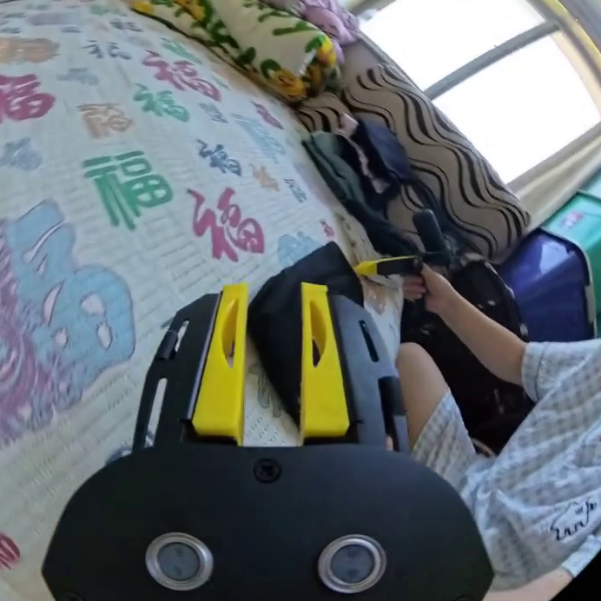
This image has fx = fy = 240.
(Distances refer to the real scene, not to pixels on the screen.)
Report the point-to-point distance between the spot at pixel column 122, row 302 and the spot at pixel column 326, row 394. A rough figure will do. Don't use digits.
nineteen centimetres
How far away from the viewer does the spot at pixel column 207, row 419 sit? A rough figure will do. Don't use digits.
six centimetres
Find the distance between the spot at pixel column 342, row 402 and the camera. A rough figure will do. Don't use digits.
seven centimetres
what is distance of the spot at pixel column 122, row 302 to the camera
A rough figure will do. Don't use digits.
seventeen centimetres
I'm wondering how far the spot at pixel column 342, row 402 is from the spot at pixel column 445, row 196. A rough figure will do. Don't use digits.
one hundred nine centimetres
